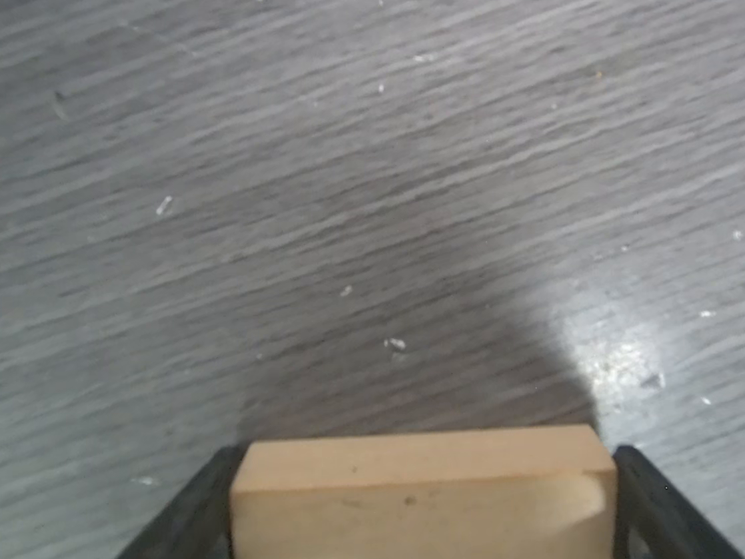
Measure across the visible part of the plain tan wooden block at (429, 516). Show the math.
True size ≈ 7.2 cm
Opposite edges: (232, 527), (614, 507)
Apparent size = √((614 - 232)² + (527 - 507)²) = 383 px
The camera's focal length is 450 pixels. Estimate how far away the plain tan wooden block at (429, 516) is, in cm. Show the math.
Depth = focal length × true size / apparent size = 450 × 7.2 / 383 = 8.5 cm
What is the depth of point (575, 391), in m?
0.099
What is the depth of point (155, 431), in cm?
9.4
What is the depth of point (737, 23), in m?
0.089
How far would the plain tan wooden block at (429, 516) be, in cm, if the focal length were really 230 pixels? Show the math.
Depth = focal length × true size / apparent size = 230 × 7.2 / 383 = 4.3 cm
